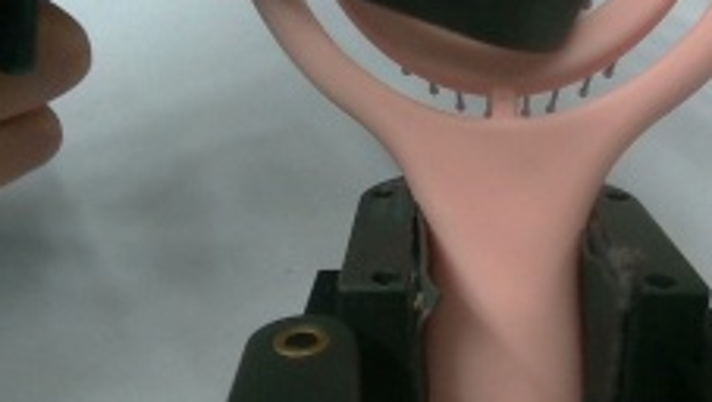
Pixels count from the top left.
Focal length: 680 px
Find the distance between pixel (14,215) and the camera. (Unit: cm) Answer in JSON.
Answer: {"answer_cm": 24.5}
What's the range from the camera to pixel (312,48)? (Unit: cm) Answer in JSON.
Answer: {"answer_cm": 8.5}
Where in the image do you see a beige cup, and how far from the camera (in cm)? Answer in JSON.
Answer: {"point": null, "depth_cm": null}
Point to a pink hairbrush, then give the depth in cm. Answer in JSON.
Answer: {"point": [500, 296], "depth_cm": 8.4}
